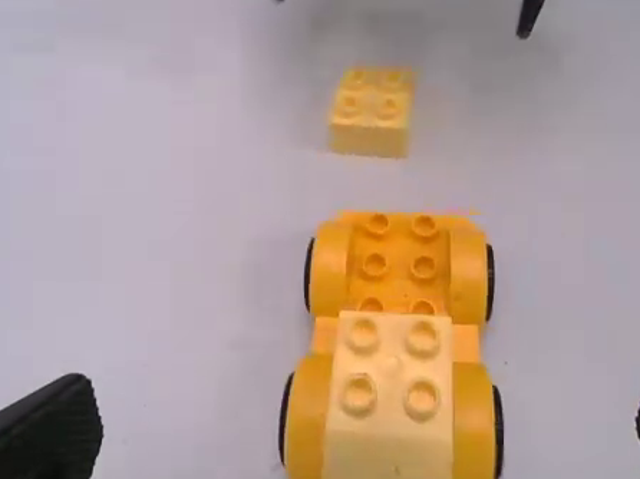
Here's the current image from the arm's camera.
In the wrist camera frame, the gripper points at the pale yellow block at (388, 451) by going down.
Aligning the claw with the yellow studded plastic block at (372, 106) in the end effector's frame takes 0.2 cm right and 0.2 cm up.
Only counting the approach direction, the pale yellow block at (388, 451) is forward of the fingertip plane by 2.6 cm.
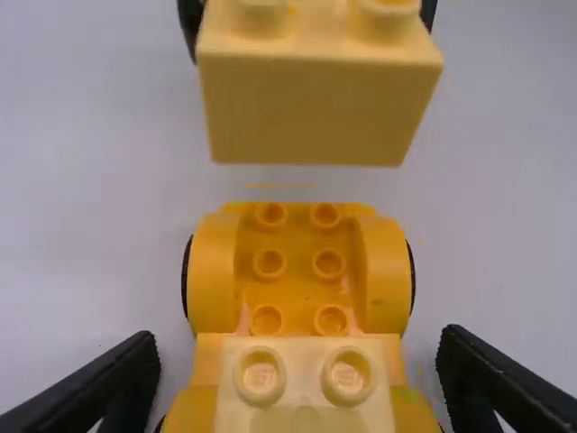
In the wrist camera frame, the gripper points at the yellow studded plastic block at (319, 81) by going up.
